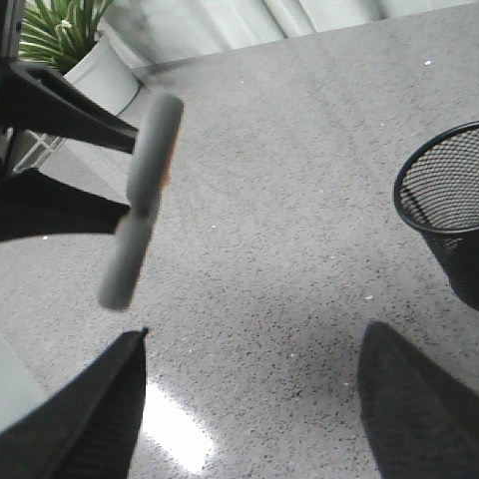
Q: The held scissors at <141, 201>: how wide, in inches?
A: 0.4 in
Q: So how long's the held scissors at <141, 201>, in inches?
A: 2.9 in
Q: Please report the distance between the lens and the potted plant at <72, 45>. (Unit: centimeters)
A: 97.5 cm
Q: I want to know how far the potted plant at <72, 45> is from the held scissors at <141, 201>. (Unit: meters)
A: 0.944 m
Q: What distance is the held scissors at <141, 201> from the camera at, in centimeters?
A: 16.2 cm
